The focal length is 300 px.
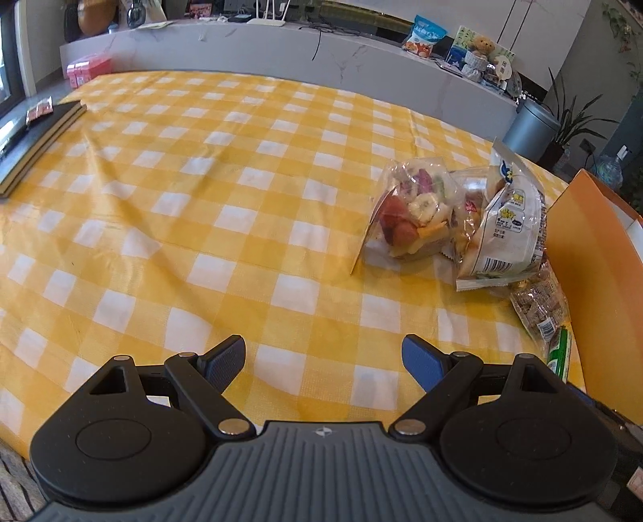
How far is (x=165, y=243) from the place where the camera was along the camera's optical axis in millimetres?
208

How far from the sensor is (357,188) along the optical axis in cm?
29.0

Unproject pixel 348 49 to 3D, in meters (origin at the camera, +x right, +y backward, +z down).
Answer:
(0.120, -1.212, -1.108)

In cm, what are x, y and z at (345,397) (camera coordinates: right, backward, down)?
(1.3, -17.3, 7.9)

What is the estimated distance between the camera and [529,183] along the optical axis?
195 millimetres

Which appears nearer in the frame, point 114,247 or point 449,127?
point 114,247

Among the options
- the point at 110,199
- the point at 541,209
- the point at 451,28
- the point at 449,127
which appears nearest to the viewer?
the point at 541,209

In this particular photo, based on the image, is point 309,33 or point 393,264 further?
point 309,33

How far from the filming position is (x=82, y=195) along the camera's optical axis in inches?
8.50

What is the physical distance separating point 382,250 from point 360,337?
0.079m

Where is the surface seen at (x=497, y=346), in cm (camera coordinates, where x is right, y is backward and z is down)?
(14.4, -21.4, 6.4)

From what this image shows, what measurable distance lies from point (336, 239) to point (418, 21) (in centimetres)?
168.8

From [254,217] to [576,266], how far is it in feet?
1.136

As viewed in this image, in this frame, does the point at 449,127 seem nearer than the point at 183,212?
No

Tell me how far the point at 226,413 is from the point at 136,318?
14.5 centimetres

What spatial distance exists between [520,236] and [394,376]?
14.2 centimetres

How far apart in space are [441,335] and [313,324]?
0.319ft

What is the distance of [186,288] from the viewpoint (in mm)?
191

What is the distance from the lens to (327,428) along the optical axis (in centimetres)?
6.3

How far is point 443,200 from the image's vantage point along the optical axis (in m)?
0.214

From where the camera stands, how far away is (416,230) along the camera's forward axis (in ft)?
0.691

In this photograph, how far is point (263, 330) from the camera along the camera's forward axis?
0.615 ft

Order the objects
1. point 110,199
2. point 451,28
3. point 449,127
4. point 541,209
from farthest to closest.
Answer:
point 451,28
point 449,127
point 110,199
point 541,209
